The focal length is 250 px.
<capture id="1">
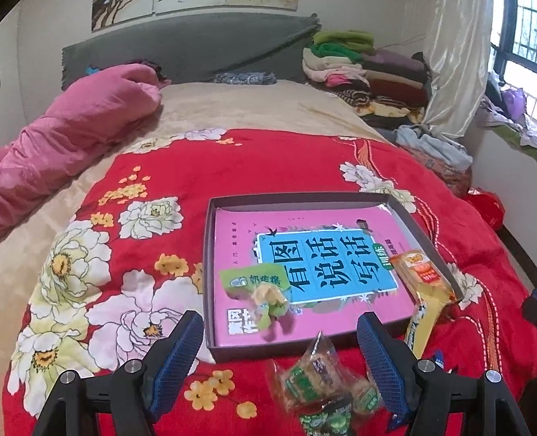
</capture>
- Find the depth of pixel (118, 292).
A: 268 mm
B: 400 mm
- A
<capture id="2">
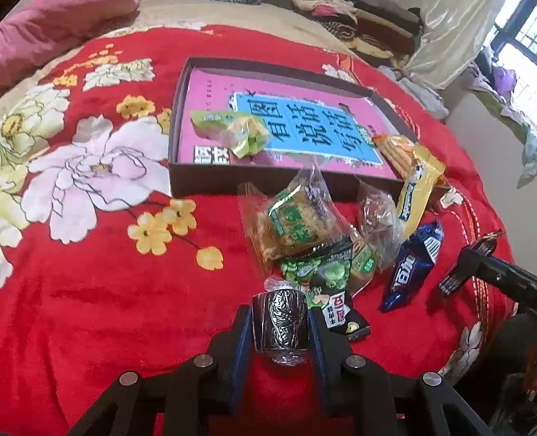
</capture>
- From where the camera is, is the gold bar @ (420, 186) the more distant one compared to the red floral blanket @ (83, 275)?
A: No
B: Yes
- B
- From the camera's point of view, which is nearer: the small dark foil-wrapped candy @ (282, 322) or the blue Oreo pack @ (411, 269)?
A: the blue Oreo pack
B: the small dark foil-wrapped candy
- B
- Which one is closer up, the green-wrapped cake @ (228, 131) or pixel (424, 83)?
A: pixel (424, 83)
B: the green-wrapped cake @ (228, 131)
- B
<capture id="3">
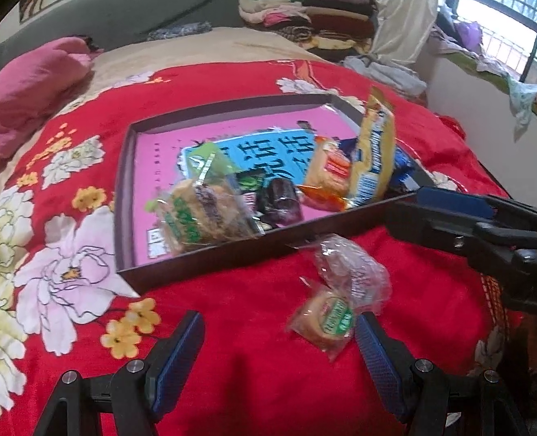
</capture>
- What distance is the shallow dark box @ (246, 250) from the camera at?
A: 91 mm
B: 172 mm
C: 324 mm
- B
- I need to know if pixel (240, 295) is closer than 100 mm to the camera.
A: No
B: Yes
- A
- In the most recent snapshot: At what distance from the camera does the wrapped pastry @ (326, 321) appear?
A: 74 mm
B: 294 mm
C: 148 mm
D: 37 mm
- C
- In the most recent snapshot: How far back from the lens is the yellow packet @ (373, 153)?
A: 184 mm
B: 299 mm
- A
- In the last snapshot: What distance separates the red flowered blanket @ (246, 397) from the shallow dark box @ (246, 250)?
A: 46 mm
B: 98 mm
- B
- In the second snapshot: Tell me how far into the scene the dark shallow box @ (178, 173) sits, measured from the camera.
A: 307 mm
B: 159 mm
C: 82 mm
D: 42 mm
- B
